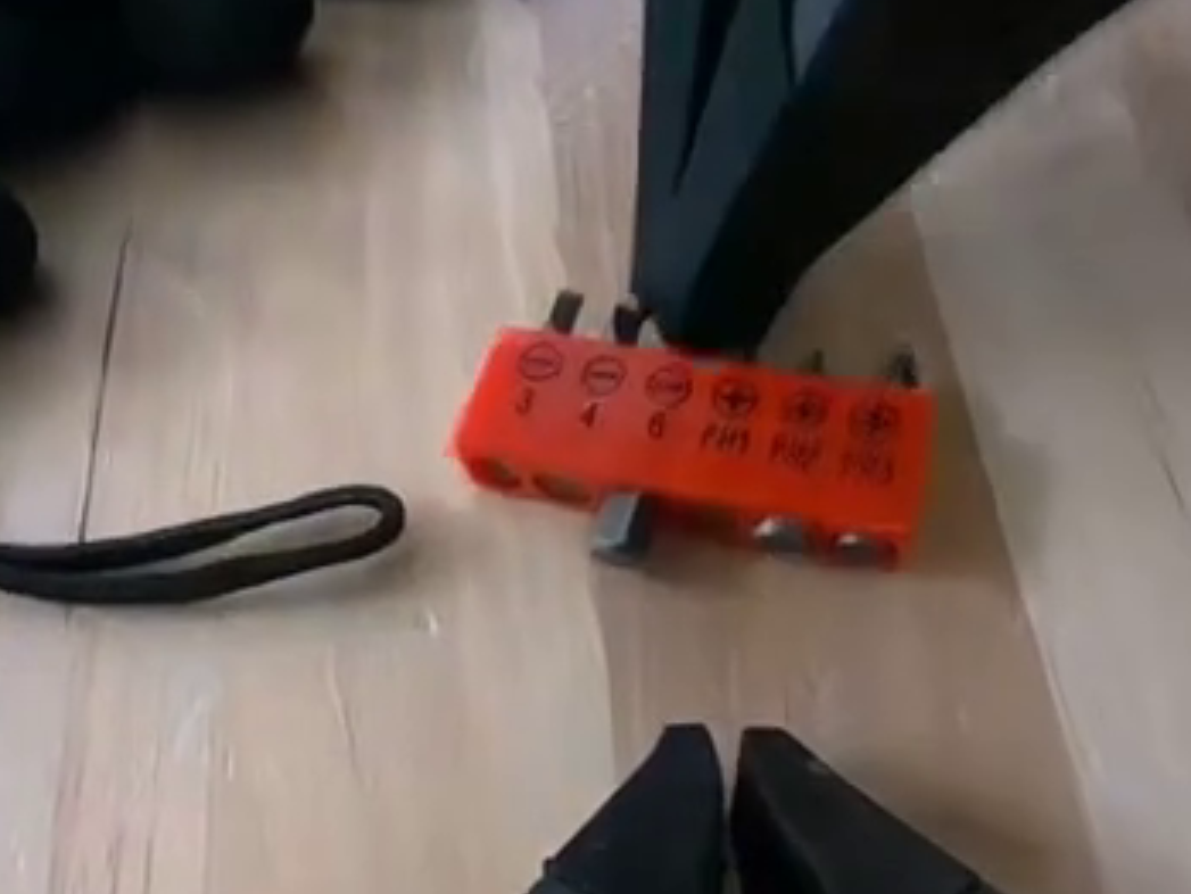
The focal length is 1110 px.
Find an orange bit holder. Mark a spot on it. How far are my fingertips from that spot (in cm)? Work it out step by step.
Where the fingertips would meet: at (722, 783), depth ~ 11.0 cm
Orange bit holder: at (759, 448), depth ~ 11.4 cm
Forward = object depth - fingertip depth = 11.4 - 11.0 = 0.4 cm
Right of the fingertips ~ 0.4 cm
Down from the fingertips ~ -3.4 cm
Total distance = sqrt(forward**2 + right**2 + down**2) = sqrt(0.4**2 + 0.4**2 + (-3.4)**2) = 3.4 cm
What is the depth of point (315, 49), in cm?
16.1
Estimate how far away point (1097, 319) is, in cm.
12.7
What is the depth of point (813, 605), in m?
0.117
